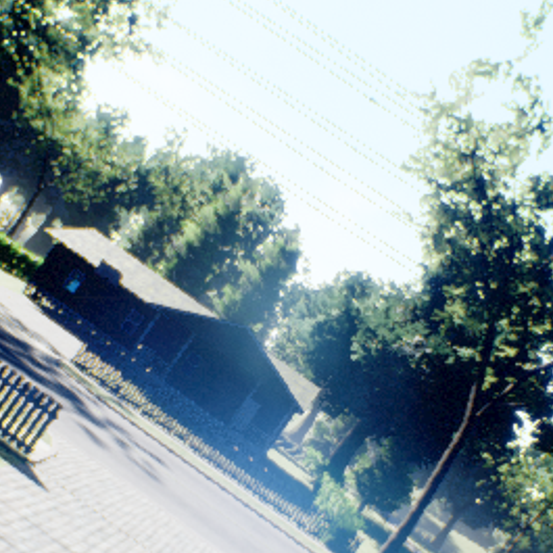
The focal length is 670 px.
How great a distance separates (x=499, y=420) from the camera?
201 feet

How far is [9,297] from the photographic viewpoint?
3866cm

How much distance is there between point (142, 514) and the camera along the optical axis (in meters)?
14.2

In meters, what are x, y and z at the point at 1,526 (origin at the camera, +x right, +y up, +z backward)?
(-4.02, -3.67, -9.23)

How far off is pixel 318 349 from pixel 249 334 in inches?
661

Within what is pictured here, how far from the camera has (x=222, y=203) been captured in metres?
81.6

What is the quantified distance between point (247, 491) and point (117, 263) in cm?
2570

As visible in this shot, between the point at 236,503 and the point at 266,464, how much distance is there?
2271 cm

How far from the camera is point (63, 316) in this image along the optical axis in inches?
2012

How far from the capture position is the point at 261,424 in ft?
145

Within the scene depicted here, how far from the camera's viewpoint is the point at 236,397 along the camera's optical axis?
44.6 metres

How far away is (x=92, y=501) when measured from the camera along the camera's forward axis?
13.0 metres

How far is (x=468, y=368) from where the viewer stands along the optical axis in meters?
48.9

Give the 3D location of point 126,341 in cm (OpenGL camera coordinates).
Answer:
(-1034, -471, -4578)

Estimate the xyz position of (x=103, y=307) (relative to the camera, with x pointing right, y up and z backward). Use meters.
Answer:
(-11.96, -2.46, -46.34)

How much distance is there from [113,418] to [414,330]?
32745 millimetres
